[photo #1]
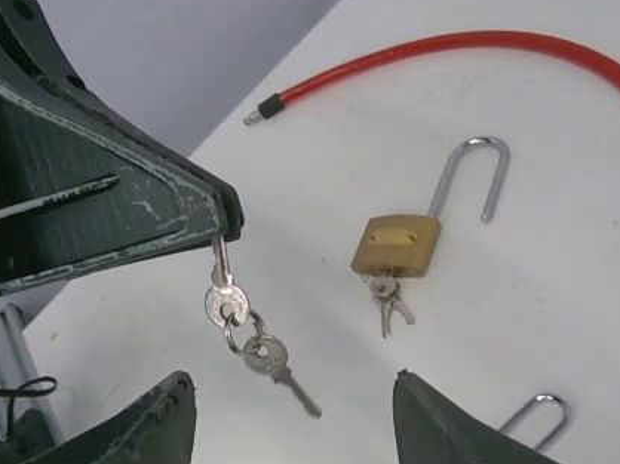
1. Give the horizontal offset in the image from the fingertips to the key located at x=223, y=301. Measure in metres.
Left by 0.022 meters.
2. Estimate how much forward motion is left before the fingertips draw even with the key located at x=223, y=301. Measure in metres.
Approximately 0.032 meters.
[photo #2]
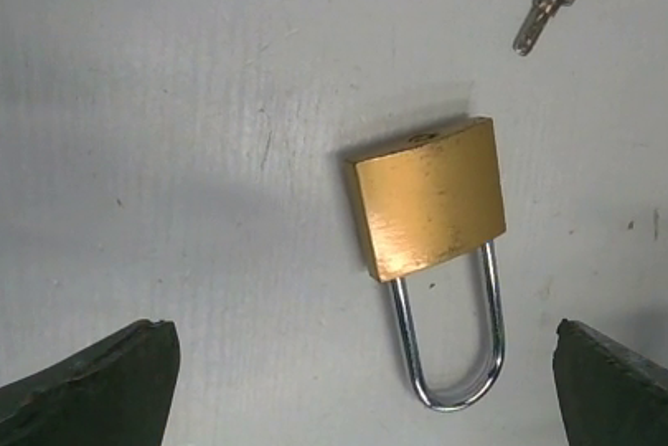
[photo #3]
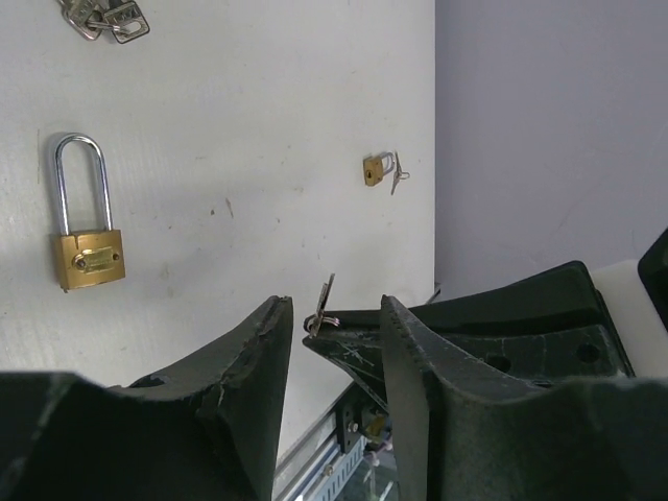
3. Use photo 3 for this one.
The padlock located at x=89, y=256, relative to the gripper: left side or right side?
Left.
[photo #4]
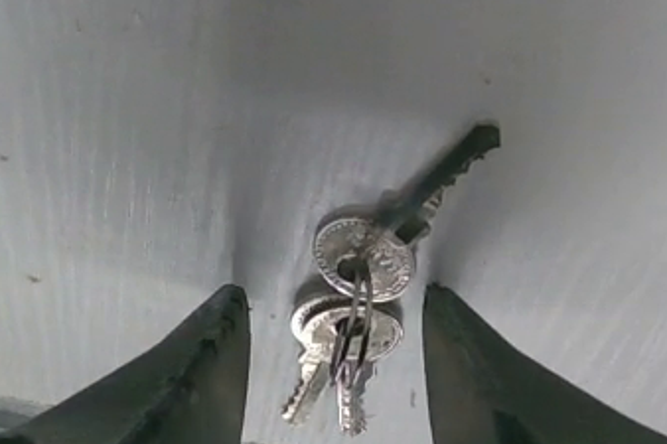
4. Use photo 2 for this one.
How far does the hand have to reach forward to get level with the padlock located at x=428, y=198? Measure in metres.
Approximately 0.078 meters.
